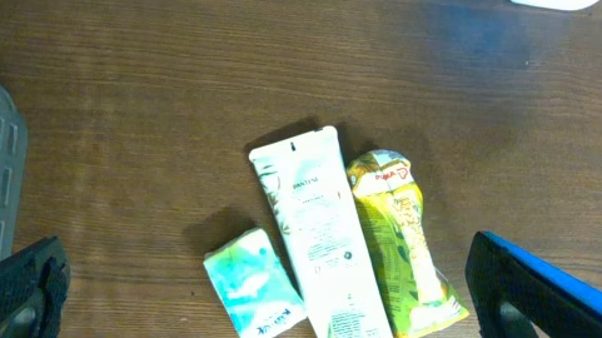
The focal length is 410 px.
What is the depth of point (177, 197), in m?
0.34
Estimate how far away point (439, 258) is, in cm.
35.1
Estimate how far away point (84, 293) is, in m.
0.32
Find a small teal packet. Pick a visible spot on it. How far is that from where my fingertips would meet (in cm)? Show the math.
Where the fingertips would meet: pixel (266, 257), depth: about 9.5 cm
Small teal packet: pixel (262, 301), depth: about 30.3 cm
Ahead = object depth - fingertip depth = 30.3 - 9.5 = 20.8 cm
Right of the fingertips: about -0.6 cm
Down from the fingertips: about 10.6 cm
Distance = sqrt(ahead^2 + right^2 + down^2) = sqrt(20.8^2 + (-0.6)^2 + 10.6^2) = 23.4 cm
